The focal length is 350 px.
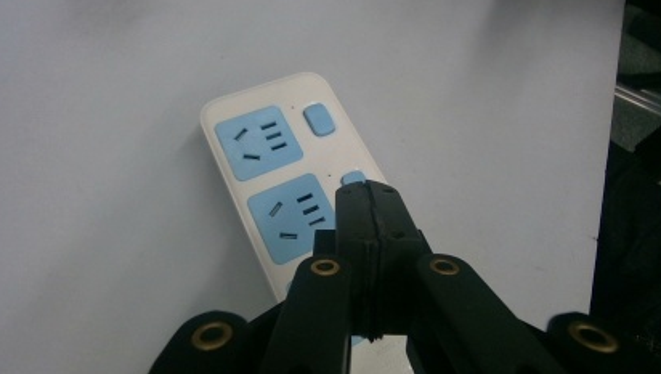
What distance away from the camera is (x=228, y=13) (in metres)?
0.24

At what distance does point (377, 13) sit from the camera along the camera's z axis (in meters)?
0.26

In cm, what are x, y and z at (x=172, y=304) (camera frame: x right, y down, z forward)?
(-7.6, 5.6, 16.6)

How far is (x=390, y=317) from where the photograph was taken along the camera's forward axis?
75mm

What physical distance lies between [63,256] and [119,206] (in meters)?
0.03

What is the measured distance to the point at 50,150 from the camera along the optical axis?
0.614ft

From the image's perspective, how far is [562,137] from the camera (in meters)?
0.23

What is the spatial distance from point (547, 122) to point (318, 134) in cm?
16.7

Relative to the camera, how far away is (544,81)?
0.822 ft

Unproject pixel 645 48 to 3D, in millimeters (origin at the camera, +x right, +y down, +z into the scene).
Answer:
(1108, -485, 1213)

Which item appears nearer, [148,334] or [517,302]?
[148,334]

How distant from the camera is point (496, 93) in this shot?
0.788 ft

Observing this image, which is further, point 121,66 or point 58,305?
point 121,66

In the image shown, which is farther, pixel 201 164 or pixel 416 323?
pixel 201 164

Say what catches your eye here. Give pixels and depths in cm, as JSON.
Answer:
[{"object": "power strip", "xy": [268, 156], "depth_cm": 16.7}]

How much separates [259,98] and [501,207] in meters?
0.15

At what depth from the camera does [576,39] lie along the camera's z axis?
272 millimetres

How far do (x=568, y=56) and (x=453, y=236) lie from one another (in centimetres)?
18.3
